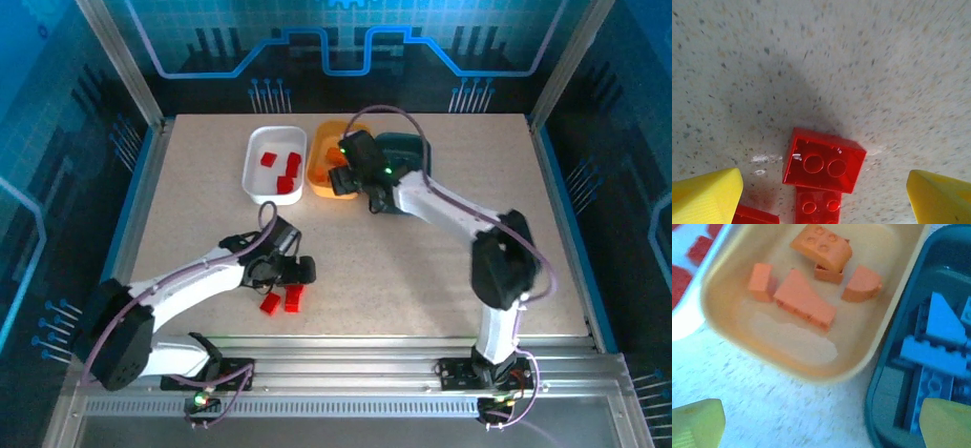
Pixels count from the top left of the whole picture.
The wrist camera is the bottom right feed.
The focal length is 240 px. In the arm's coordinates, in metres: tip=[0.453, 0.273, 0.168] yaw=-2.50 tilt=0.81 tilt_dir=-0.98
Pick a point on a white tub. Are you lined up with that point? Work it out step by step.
White tub: pixel (676, 335)
Going straight down, the gripper lands at: (812, 409)
Error right in the picture ≈ -0.139 m
Error up in the picture ≈ 0.071 m
Picture right, in the arm's axes = (cos(yaw), sin(yaw)) = (cos(-2.50), sin(-2.50)) = (-0.801, -0.598)
Picture up, in the arm's axes = (-sin(yaw), cos(yaw)) = (0.598, -0.801)
Move = error right * picture right + error up * picture up = -0.139 * (-0.801, -0.598) + 0.071 * (0.598, -0.801) = (0.154, 0.026) m
Goal = tip + move = (0.453, 0.273) + (0.154, 0.026) = (0.607, 0.299) m
Length of the move = sqrt(0.154^2 + 0.026^2) = 0.156 m
Lined up (within 0.02 m)? 0.156 >= 0.02, so no
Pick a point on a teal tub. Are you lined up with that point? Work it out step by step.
Teal tub: pixel (887, 405)
Going straight down, the gripper lands at: (812, 409)
Error right in the picture ≈ 0.077 m
Error up in the picture ≈ 0.003 m
Picture right, in the arm's axes = (cos(yaw), sin(yaw)) = (cos(-2.50), sin(-2.50)) = (-0.801, -0.598)
Picture up, in the arm's axes = (-sin(yaw), cos(yaw)) = (0.598, -0.801)
Move = error right * picture right + error up * picture up = 0.077 * (-0.801, -0.598) + 0.003 * (0.598, -0.801) = (-0.060, -0.048) m
Goal = tip + move = (0.453, 0.273) + (-0.060, -0.048) = (0.393, 0.225) m
Length of the move = sqrt((-0.060)^2 + (-0.048)^2) = 0.077 m
Lined up (within 0.02 m)? 0.077 >= 0.02, so no
